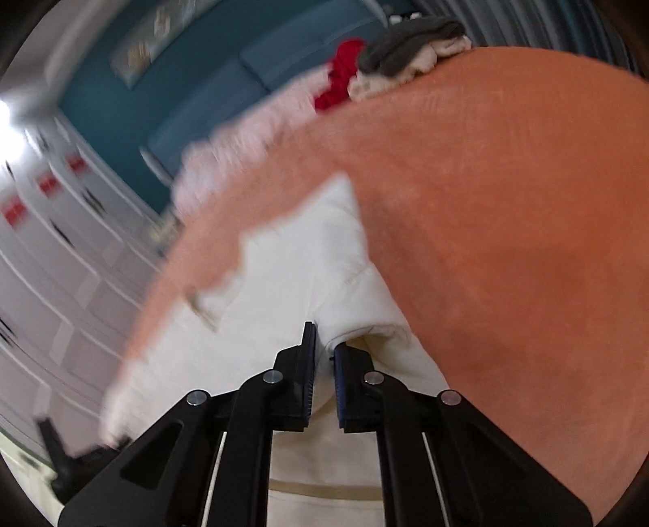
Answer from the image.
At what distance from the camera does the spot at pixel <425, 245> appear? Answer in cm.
21.8
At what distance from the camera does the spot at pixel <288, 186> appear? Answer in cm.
55.0
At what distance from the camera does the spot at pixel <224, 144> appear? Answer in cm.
111.1
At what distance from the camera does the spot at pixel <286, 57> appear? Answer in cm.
112.9
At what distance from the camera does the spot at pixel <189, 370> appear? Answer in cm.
29.7
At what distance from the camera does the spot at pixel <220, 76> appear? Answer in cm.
116.9
